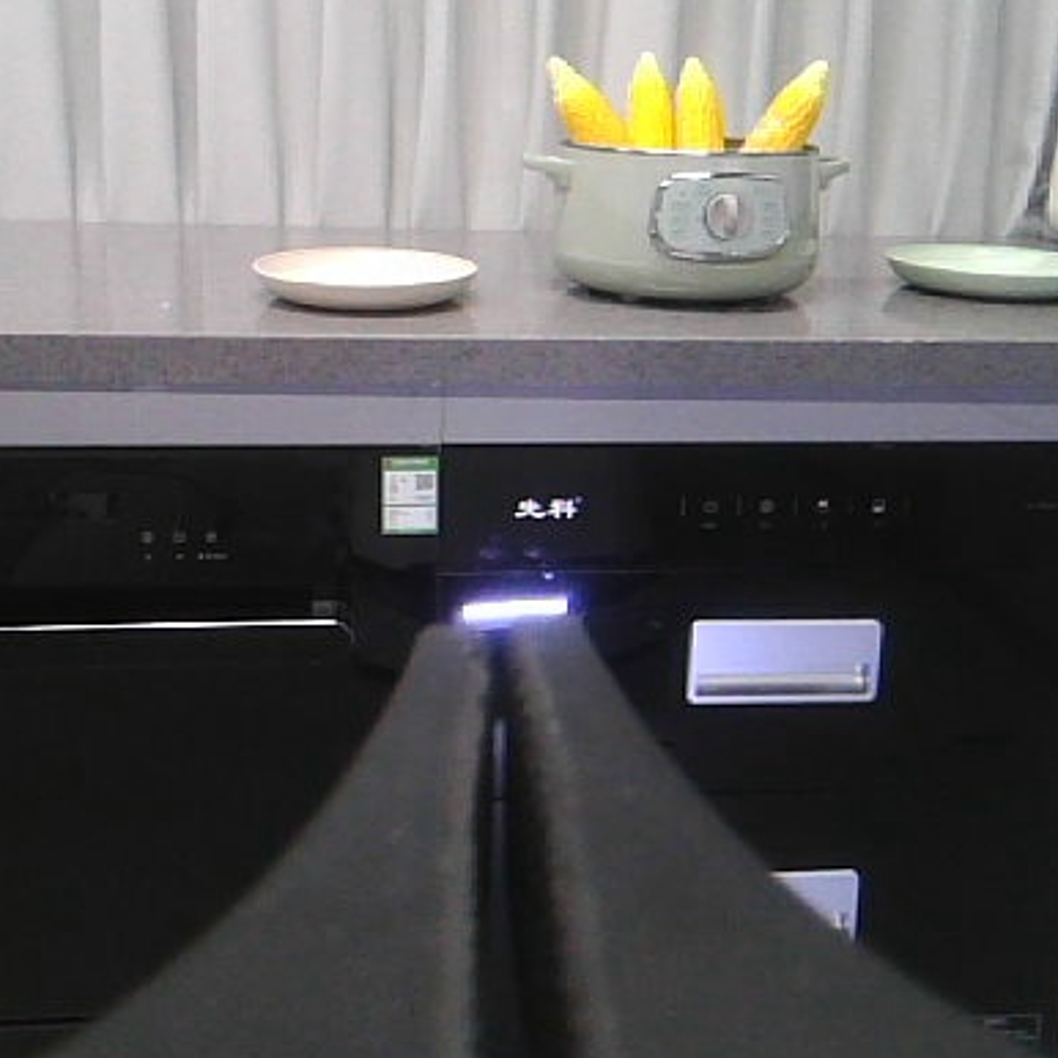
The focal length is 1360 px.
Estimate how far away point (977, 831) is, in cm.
120.1
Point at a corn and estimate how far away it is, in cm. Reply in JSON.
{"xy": [793, 111], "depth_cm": 122.5}
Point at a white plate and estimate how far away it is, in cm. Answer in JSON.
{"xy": [1056, 278], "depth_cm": 122.3}
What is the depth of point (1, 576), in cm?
105.1
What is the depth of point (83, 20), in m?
1.59
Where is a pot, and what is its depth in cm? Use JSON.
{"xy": [661, 223], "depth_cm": 113.3}
